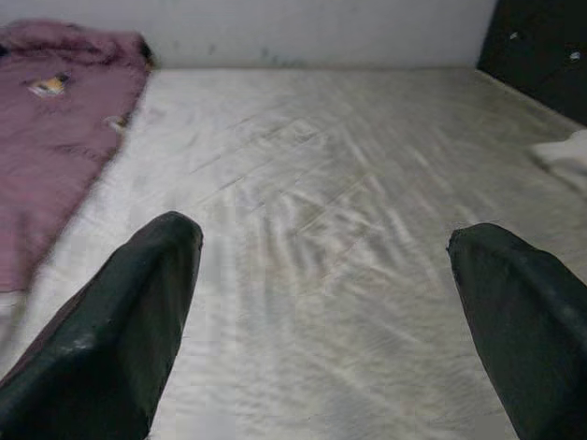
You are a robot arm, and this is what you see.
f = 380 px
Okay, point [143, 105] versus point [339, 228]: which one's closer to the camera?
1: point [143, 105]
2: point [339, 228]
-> 2
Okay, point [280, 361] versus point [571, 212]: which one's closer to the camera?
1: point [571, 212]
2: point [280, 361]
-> 2
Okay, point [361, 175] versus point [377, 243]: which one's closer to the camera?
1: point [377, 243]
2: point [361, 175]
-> 1
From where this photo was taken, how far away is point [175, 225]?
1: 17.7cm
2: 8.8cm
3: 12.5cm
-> 2
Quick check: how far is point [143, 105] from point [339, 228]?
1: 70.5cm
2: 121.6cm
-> 1
